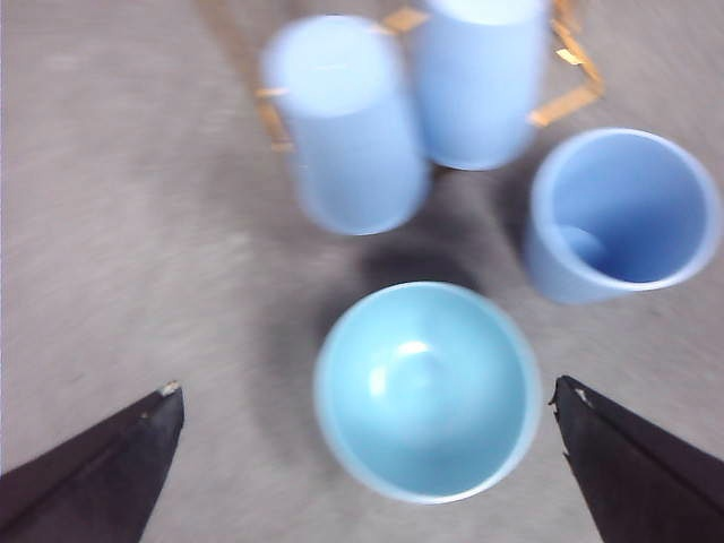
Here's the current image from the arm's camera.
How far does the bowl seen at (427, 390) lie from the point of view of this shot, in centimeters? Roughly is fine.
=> 31
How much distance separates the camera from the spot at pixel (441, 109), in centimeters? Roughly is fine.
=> 27
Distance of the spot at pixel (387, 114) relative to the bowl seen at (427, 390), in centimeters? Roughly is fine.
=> 16
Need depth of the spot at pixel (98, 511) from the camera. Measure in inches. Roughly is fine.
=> 4
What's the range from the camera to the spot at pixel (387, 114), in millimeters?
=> 231
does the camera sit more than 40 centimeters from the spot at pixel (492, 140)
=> no
